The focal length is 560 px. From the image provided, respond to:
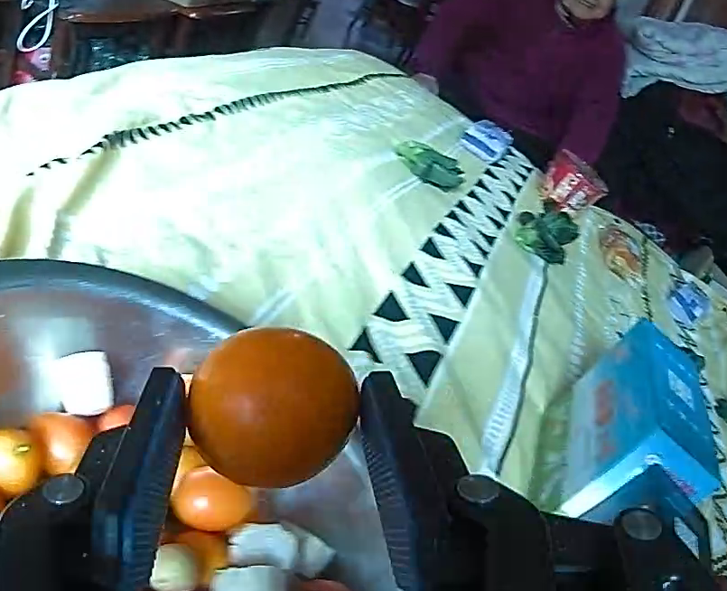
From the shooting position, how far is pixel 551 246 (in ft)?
2.821

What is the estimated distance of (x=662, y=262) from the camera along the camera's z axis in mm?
1242

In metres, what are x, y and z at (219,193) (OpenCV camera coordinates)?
(-0.139, -0.099, 0.524)

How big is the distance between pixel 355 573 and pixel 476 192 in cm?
75.0

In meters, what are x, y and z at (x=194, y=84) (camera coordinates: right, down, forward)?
(-0.217, -0.276, 0.666)

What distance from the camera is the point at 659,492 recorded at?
313mm

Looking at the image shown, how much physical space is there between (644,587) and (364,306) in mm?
455

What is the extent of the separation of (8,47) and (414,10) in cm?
371.2

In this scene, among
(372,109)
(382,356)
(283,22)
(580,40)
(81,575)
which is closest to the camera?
(81,575)

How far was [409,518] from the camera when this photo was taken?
79 millimetres

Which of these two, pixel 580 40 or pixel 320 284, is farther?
pixel 580 40

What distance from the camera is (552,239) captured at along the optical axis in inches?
33.41

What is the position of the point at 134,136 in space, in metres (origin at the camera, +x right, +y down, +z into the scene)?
(-0.231, -0.161, 0.513)

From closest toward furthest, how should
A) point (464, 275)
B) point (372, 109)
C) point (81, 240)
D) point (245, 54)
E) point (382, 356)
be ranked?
point (81, 240), point (382, 356), point (464, 275), point (245, 54), point (372, 109)

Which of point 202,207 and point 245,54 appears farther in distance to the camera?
point 245,54

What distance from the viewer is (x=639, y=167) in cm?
148.4

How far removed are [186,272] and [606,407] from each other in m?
0.362

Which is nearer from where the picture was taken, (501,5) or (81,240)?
(81,240)

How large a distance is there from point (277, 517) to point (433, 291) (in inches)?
13.65

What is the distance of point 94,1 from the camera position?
43.15 inches

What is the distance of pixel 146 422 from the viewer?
0.296 ft

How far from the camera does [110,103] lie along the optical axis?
0.534 meters

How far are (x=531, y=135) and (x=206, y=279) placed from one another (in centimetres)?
126.5
